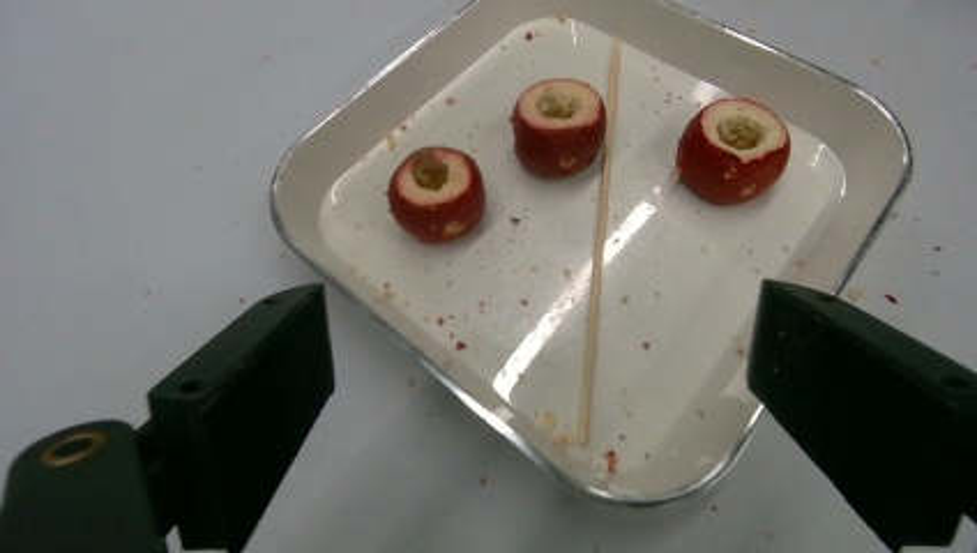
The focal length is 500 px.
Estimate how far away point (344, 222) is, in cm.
16.3
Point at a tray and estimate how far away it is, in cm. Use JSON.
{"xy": [475, 300], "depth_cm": 14.7}
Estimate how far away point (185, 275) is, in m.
0.161
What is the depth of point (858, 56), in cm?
18.5
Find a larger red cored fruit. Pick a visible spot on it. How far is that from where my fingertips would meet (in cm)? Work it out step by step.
Where the fingertips would meet: pixel (531, 309), depth: about 11.4 cm
Larger red cored fruit: pixel (436, 192), depth: about 14.4 cm
Forward = object depth - fingertip depth = 14.4 - 11.4 = 3.0 cm
Right of the fingertips: about -2.5 cm
Down from the fingertips: about -3.2 cm
Distance = sqrt(forward^2 + right^2 + down^2) = sqrt(3.0^2 + (-2.5)^2 + (-3.2)^2) = 5.0 cm
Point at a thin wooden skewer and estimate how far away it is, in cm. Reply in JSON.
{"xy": [616, 54], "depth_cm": 18.9}
